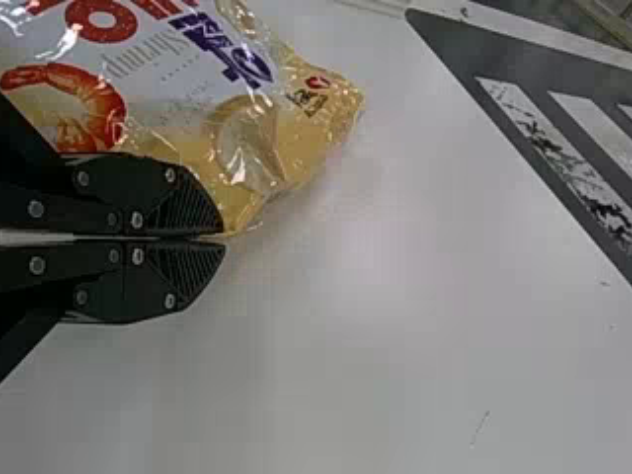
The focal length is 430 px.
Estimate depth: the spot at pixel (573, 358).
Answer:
I'd say 26.1 centimetres.
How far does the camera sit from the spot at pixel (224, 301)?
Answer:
Somewhere near 21.4 centimetres.
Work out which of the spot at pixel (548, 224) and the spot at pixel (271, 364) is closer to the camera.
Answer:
The spot at pixel (271, 364) is closest.
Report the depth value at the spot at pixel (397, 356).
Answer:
About 22.3 centimetres from the camera.
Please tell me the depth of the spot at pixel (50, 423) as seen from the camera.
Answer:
Around 16.2 centimetres.
